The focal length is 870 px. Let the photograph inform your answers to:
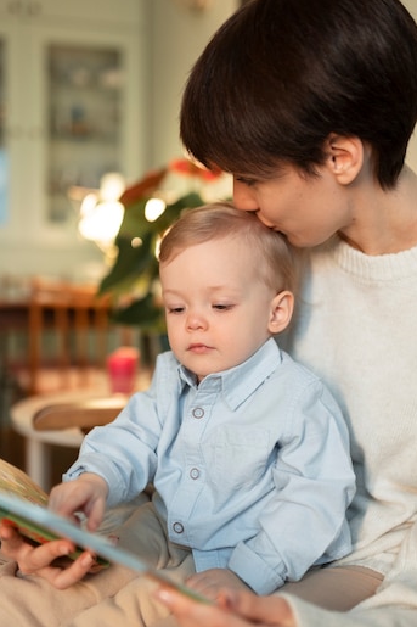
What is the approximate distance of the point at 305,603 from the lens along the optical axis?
2.53ft

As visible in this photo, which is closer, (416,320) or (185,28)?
(416,320)

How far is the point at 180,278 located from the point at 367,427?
12.5 inches

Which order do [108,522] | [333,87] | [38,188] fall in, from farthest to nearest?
[38,188] > [108,522] > [333,87]

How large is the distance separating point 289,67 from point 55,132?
13.6 feet

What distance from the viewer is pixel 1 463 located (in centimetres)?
108

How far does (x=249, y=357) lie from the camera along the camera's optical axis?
117 centimetres

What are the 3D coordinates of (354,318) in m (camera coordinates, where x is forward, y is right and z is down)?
(1.20, 0.20, 0.01)

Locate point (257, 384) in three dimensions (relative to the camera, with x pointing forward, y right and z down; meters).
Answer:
(1.15, 0.06, 0.09)

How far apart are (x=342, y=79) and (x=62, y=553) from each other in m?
0.62

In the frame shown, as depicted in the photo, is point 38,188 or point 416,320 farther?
point 38,188

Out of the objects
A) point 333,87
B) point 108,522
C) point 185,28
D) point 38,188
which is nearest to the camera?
point 333,87

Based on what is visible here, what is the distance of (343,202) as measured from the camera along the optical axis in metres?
1.10

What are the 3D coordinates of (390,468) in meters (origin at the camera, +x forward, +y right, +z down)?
(1.13, 0.24, 0.20)

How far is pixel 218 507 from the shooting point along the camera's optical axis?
1.11m

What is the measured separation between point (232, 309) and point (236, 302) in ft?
0.04

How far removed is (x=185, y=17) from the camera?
161 inches

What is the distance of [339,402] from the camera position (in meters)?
1.20

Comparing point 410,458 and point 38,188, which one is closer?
point 410,458

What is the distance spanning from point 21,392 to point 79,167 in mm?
1510

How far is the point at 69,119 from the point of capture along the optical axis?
4.98m

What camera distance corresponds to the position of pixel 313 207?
1090 millimetres

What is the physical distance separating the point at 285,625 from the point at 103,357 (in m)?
3.22
